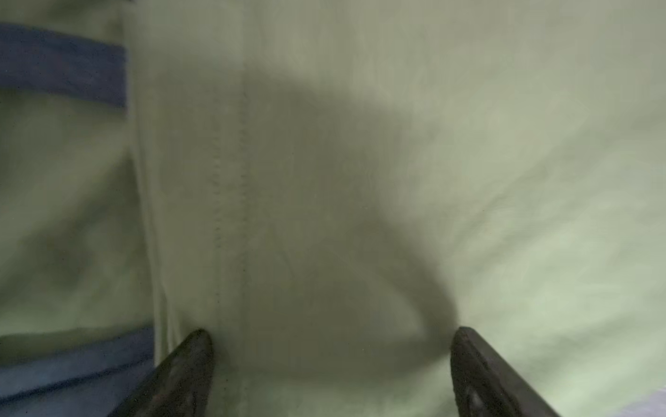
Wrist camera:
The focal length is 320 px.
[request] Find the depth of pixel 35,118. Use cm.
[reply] Around 7.5 cm
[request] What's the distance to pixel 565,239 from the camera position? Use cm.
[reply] Around 10.6 cm
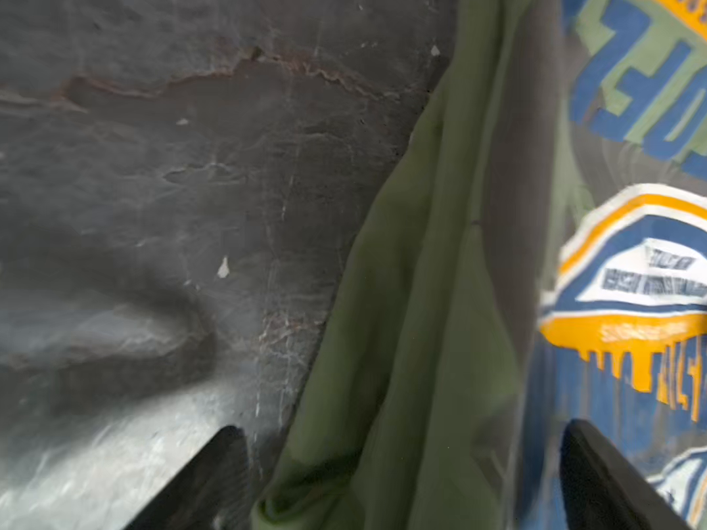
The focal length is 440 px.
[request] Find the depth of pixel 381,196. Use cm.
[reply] Around 11.9 cm
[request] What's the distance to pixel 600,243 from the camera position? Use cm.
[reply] Around 10.2 cm
